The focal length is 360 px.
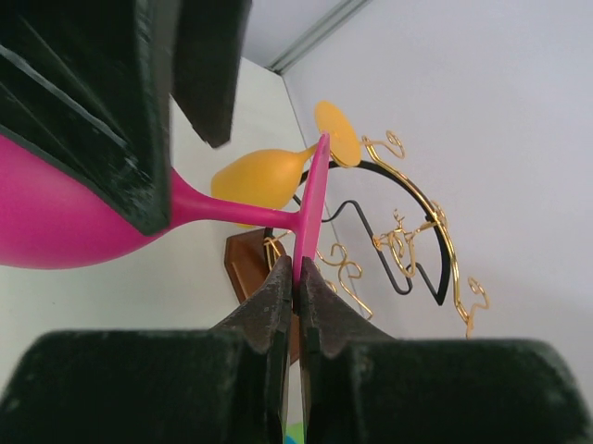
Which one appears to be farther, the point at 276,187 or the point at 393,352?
the point at 276,187

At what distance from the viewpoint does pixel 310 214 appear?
14.6 cm

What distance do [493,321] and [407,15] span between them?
0.636 metres

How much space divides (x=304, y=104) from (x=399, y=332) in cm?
58.8

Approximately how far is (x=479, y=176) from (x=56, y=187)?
2.264 ft

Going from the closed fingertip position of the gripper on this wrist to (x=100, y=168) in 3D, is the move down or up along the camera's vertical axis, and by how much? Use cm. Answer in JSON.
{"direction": "up", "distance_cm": 3.4}

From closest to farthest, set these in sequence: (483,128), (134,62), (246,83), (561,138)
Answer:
(134,62) < (561,138) < (483,128) < (246,83)

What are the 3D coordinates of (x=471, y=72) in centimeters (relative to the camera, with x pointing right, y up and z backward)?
(32.4, 28.2, -67.6)

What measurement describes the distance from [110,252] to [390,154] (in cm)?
69.9

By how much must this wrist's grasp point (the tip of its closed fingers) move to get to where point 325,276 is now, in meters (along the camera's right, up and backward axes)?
(0.055, -0.092, -0.579)

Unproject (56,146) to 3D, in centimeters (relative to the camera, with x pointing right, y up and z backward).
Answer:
(-7.4, 2.3, -10.9)

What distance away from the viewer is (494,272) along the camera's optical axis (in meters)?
0.652

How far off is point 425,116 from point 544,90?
0.660 feet

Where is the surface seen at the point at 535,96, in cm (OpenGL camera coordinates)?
(40.3, 21.5, -61.3)

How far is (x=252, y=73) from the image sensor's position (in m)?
0.817

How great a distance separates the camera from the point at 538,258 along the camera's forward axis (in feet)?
2.002

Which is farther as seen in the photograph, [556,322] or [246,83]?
[246,83]

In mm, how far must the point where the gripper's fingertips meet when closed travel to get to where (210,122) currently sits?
100

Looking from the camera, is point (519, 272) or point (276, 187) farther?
point (519, 272)

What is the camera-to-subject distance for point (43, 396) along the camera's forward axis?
0.102ft

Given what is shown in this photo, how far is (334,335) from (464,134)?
70.9 cm

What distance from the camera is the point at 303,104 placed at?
3.006ft

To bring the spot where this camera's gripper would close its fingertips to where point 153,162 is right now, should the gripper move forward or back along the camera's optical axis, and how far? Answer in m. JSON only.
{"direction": "back", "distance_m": 0.036}

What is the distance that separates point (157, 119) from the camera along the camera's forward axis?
103 mm

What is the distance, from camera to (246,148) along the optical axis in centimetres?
68.7

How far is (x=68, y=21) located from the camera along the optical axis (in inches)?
3.49

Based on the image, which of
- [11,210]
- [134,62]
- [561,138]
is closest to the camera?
[134,62]
